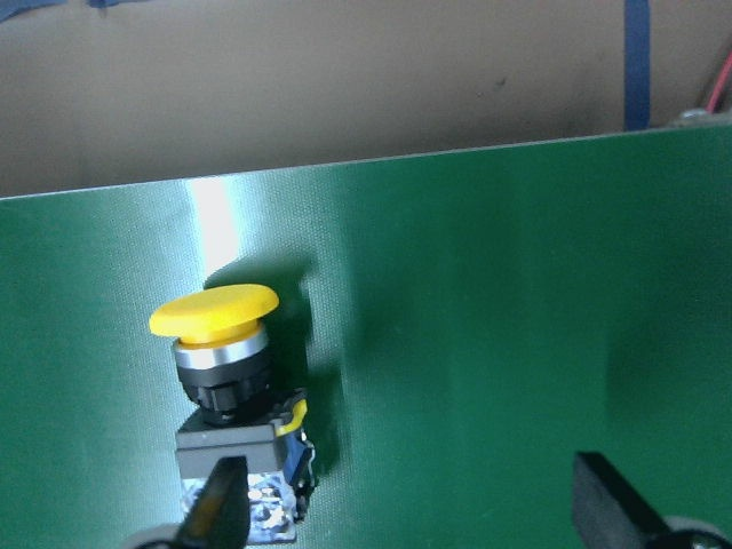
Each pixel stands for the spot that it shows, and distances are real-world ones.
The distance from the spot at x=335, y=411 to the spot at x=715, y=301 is 128 millimeters.
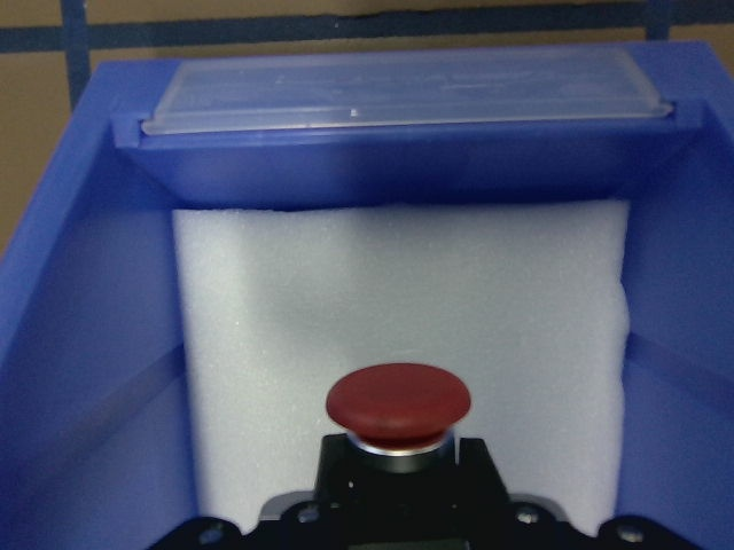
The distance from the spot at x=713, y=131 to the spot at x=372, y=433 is 130 millimeters.
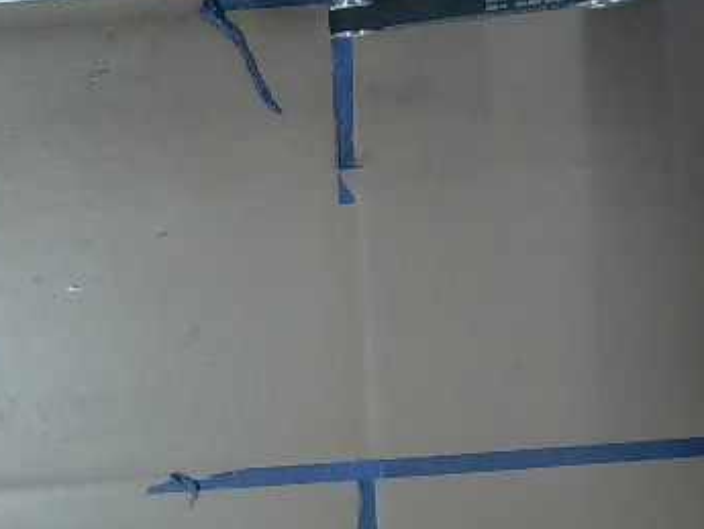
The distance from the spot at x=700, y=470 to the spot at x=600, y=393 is 68 millimeters.
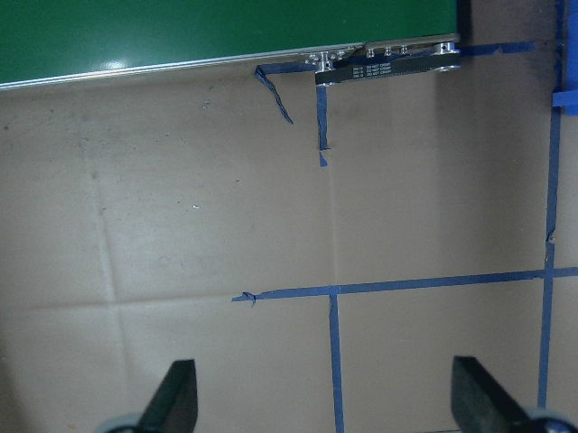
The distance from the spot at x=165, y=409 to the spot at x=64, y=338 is 446 millimeters.
